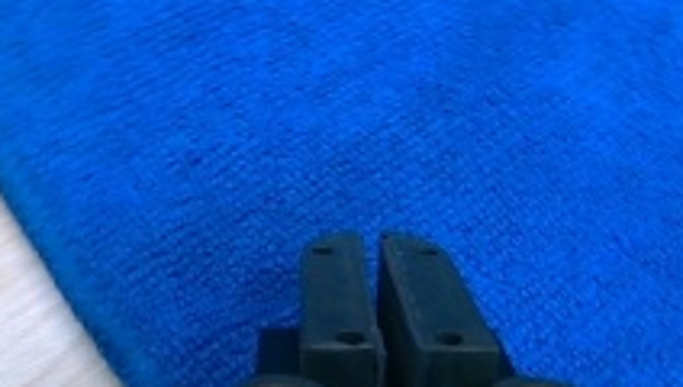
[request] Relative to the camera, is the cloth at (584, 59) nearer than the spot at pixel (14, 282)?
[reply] no
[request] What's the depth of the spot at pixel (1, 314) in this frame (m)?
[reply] Depth: 0.129 m.
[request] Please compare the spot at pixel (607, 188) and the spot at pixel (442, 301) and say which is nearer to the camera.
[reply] That's the spot at pixel (442, 301).
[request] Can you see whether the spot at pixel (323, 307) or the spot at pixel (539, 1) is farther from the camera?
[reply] The spot at pixel (539, 1) sits farther back.
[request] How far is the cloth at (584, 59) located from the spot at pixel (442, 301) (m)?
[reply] About 0.124 m apart.
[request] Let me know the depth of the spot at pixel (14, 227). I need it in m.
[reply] Close to 0.128 m.
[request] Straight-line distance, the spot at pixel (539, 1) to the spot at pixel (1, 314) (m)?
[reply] It's about 0.155 m.
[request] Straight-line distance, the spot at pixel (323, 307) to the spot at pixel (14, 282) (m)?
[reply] approx 0.068 m
